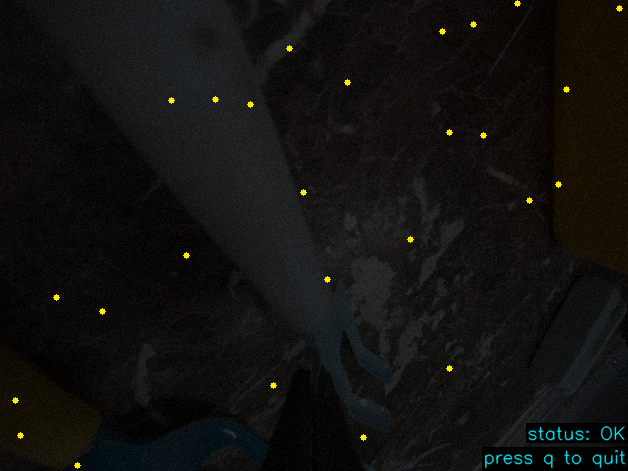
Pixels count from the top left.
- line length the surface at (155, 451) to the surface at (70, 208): 9.6 cm
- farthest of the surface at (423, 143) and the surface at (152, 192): The surface at (423, 143)
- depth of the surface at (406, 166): 14.0 cm
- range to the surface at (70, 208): 8.7 cm
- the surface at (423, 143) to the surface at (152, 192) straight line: 12.9 cm
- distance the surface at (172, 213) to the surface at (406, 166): 11.3 cm
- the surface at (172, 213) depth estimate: 10.0 cm
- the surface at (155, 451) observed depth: 10.9 cm
